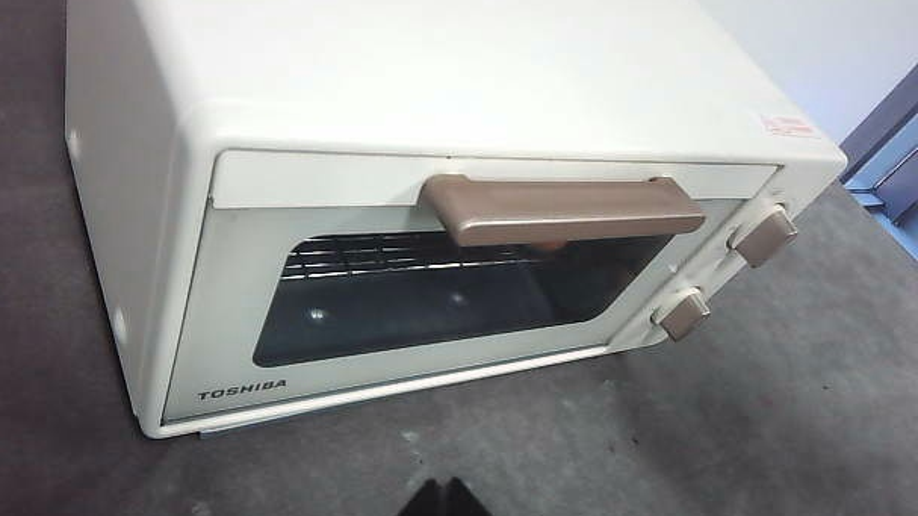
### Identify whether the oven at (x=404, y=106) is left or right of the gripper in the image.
left

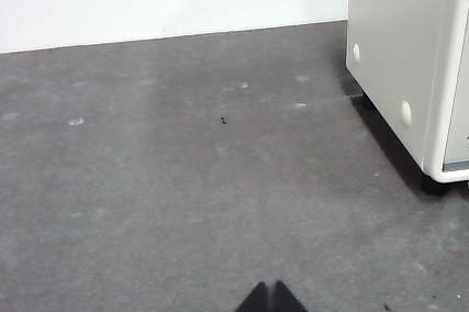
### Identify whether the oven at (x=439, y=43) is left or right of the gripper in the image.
right

